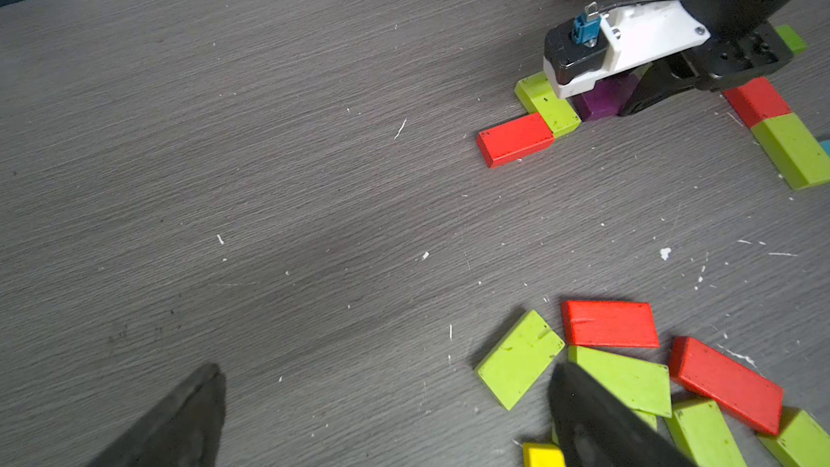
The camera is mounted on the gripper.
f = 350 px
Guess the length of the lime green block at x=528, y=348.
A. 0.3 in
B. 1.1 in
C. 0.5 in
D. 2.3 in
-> D. 2.3 in
